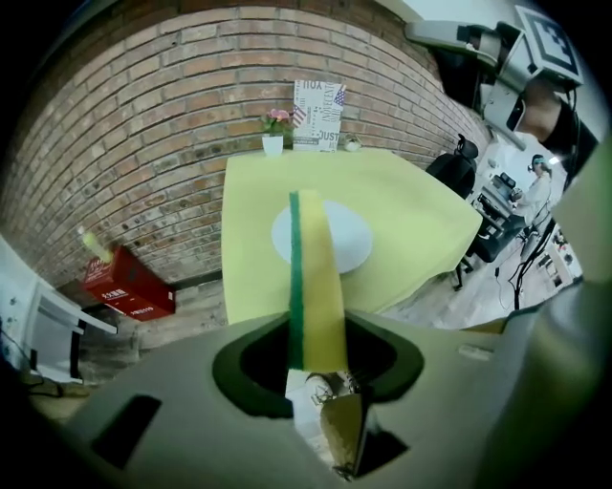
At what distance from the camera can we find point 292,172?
0.357m

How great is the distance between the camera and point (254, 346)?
6.4 cm

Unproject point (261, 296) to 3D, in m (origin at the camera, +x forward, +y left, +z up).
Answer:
(0.154, 0.055, -0.062)

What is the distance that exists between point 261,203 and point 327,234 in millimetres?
183

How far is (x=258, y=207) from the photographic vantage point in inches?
10.06

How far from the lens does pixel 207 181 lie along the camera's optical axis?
47.2 centimetres

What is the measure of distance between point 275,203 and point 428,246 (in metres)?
0.296

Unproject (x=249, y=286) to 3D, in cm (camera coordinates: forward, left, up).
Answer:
(16.1, 7.2, -5.2)

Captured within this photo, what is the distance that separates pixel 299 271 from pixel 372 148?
0.788 metres

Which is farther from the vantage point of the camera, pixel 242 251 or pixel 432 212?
pixel 432 212

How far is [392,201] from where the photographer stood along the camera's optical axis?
0.303m

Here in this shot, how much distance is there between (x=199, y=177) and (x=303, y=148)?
41.3 cm

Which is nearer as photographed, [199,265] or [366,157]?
[366,157]

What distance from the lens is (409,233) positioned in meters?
0.238

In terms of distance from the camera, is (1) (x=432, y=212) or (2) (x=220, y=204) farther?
(2) (x=220, y=204)

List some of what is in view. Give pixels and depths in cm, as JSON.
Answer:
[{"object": "cloth", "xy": [316, 278], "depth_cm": 11.2}, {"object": "plate", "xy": [356, 240], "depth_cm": 20.6}]

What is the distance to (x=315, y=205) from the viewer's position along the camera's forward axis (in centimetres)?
14.5

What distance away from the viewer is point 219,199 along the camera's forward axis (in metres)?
0.542
